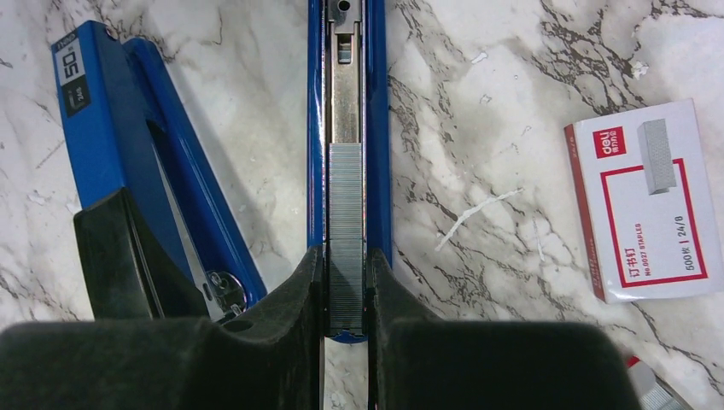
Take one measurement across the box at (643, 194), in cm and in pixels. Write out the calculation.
Real span ≈ 6.7 cm
Edge pixels: (628, 112), (662, 297)
Span in pixels = √((662 − 628)² + (297 − 112)²) = 188 px
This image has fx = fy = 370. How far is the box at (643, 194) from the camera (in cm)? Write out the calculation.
Depth = focal length × real span / span in pixels = 370 × 6.7 / 188 = 13.2 cm
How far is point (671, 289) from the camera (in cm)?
13.0
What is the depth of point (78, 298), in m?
0.20
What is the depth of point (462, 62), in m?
0.15
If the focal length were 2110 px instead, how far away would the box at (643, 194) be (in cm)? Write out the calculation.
Depth = focal length × real span / span in pixels = 2110 × 6.7 / 188 = 75.2 cm
